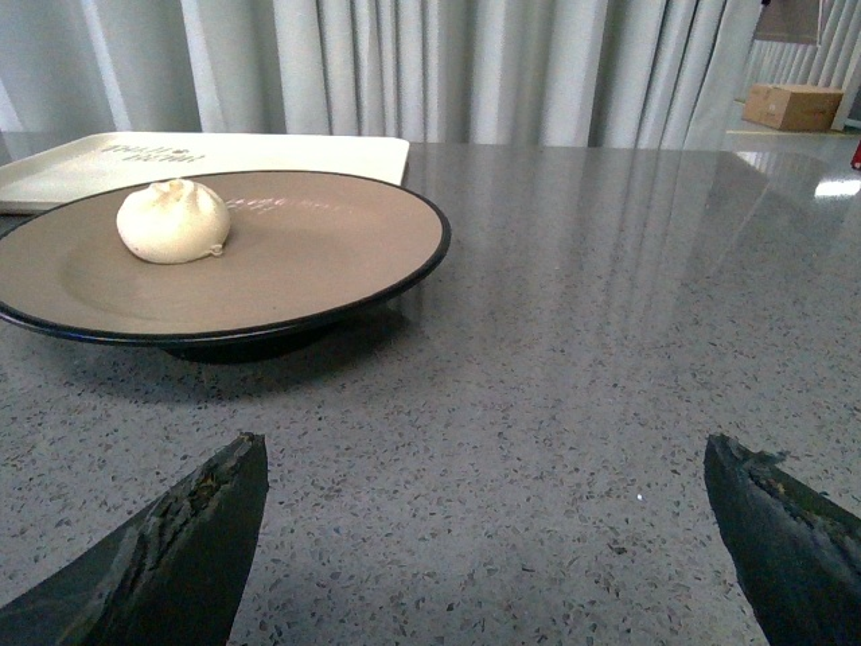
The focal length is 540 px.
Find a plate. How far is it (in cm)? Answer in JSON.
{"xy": [338, 269], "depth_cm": 29.4}
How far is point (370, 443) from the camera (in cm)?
21.0
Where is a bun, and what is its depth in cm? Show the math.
Position in the image: (172, 222)
Edge pixels: (118, 231), (228, 213)
Span in pixels = sqrt((228 - 118)**2 + (231 - 213)**2) = 111 px
Physical span ~ 5.7 cm
Depth = focal length * physical span / span in pixels = 540 * 5.7 / 111 = 27.7 cm
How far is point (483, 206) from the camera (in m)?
0.477
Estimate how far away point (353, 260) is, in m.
0.301
